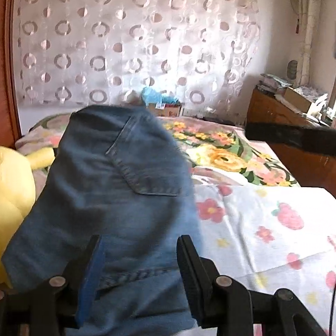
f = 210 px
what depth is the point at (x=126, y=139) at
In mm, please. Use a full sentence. Relative to the camera, the point at (x=126, y=139) sits at a depth of 258 mm.
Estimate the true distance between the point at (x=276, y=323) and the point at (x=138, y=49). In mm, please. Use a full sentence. The point at (x=276, y=323) and the point at (x=138, y=49) sit about 1929 mm from each other.
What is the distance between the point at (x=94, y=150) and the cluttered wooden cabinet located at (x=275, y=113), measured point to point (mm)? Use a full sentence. The segment joining the point at (x=94, y=150) and the cluttered wooden cabinet located at (x=275, y=113) has a length of 1989 mm.
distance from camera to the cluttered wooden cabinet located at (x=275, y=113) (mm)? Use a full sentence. Relative to the camera, the cluttered wooden cabinet located at (x=275, y=113) sits at a depth of 1796 mm.
